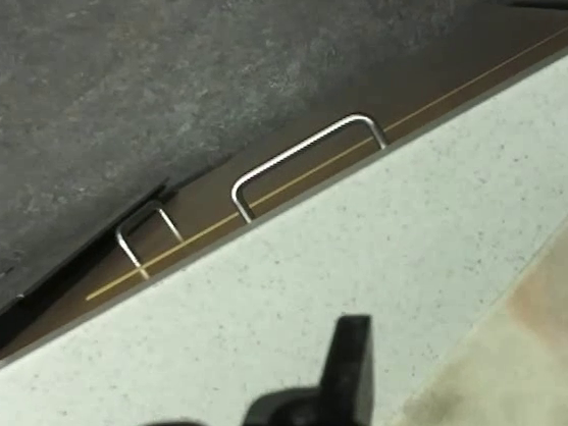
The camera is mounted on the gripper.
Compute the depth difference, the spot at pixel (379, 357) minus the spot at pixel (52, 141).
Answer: about -1011 mm
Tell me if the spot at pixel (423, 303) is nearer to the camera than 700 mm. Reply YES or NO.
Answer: YES
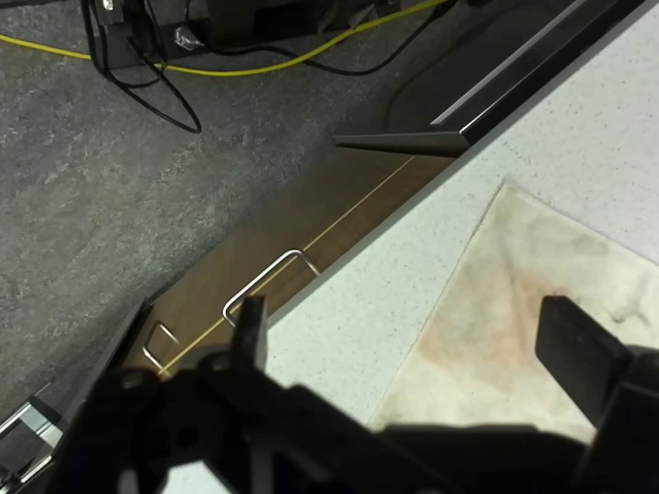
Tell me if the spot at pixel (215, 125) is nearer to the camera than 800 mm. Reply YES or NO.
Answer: NO
